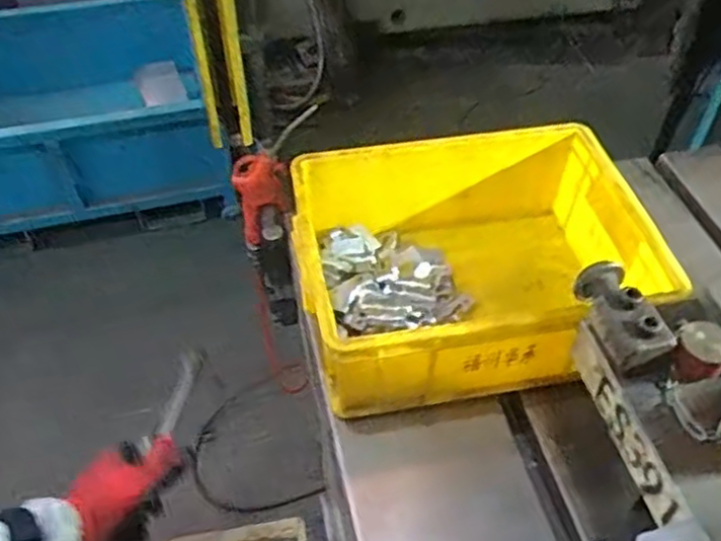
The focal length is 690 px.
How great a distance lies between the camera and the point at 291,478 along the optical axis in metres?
1.737

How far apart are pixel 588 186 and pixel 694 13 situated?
2.219m

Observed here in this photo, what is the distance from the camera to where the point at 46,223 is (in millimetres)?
2153

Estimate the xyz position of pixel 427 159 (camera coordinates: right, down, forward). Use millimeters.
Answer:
(75, -124, 770)

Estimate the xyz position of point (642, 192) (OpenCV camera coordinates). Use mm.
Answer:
(377, -104, 921)

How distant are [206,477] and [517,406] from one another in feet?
4.058

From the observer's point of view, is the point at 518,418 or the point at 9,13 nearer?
the point at 518,418

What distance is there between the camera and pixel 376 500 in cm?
62.3

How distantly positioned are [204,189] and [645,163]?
147.0cm

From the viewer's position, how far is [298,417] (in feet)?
5.810

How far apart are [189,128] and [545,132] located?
145.3cm

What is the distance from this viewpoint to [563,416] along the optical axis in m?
0.684

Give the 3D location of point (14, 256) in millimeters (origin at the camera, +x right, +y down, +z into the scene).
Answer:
(-1109, -44, 2209)

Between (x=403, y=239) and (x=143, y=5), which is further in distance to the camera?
(x=143, y=5)

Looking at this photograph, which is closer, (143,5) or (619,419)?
(619,419)

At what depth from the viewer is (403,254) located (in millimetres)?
781

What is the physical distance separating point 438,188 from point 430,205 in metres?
0.025

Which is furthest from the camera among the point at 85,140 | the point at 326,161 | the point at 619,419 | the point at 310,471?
the point at 85,140

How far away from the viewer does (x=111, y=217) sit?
222.0 cm

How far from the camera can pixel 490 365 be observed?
66.4 cm

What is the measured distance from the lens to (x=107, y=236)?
2.267 metres

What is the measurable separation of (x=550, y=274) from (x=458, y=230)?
0.398ft

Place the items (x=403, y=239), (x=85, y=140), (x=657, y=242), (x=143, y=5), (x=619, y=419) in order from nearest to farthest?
1. (x=619, y=419)
2. (x=657, y=242)
3. (x=403, y=239)
4. (x=85, y=140)
5. (x=143, y=5)
